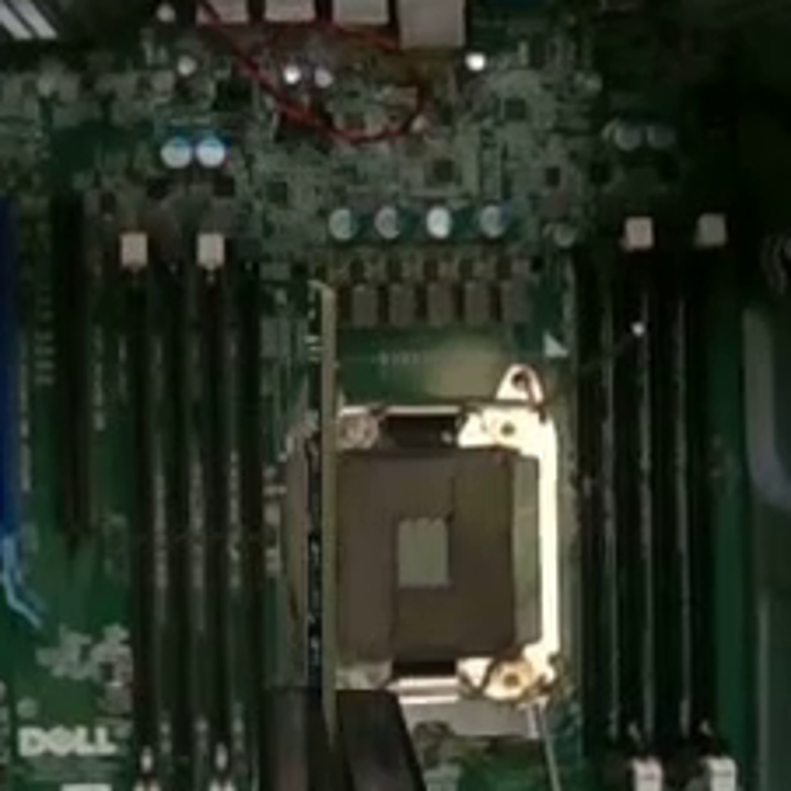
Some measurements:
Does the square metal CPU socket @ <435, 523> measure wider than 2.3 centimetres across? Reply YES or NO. YES.
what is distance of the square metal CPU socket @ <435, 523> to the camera Roughly 38 centimetres from the viewpoint.
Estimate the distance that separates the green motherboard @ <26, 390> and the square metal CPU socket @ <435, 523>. roughly 12 centimetres
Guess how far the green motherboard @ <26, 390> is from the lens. I'd say 38 centimetres.
